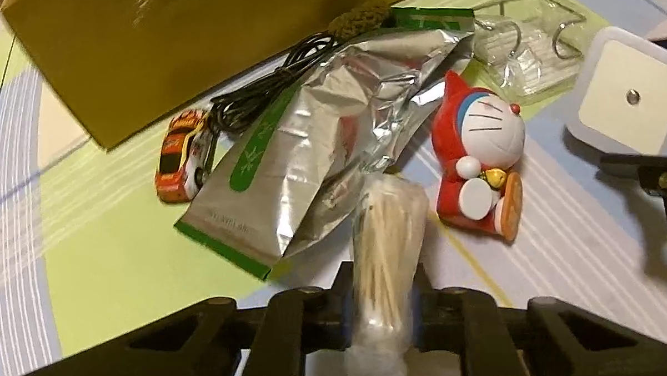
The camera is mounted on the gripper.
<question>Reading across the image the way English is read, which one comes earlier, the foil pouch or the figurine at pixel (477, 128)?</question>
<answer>the foil pouch</answer>
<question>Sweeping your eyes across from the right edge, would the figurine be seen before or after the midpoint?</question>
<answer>before</answer>
